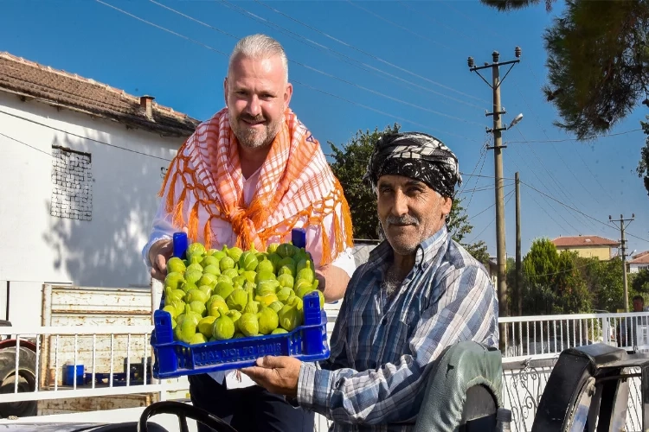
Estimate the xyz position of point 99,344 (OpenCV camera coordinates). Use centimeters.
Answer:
(-315, 180, 977)

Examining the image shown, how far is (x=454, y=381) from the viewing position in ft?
6.27

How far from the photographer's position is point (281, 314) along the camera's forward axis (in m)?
2.12

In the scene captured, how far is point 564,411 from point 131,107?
18240 millimetres

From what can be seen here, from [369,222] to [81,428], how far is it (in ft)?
80.1

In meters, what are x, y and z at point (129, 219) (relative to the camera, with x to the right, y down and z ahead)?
(-5.14, 0.08, 18.34)

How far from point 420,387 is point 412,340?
0.14 m

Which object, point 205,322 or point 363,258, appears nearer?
point 205,322

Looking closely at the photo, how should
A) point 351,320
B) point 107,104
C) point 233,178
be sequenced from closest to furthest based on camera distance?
point 351,320 < point 233,178 < point 107,104

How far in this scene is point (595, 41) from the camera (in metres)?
10.9

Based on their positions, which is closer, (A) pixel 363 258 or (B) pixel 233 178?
(B) pixel 233 178

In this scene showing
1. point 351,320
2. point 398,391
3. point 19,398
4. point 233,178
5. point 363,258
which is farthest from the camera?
point 363,258

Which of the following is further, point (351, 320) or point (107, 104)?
point (107, 104)

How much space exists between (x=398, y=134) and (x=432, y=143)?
14 cm

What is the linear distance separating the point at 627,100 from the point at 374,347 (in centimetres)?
1151

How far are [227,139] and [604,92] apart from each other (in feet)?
35.2

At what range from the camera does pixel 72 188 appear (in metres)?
16.7

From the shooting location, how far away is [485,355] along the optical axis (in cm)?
203

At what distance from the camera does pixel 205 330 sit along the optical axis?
208 cm

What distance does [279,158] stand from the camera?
2.95 m

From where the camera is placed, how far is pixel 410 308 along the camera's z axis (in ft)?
7.45

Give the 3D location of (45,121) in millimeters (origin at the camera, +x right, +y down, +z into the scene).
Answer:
(-6387, -2169, 15953)

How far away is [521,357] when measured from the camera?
9.13 meters
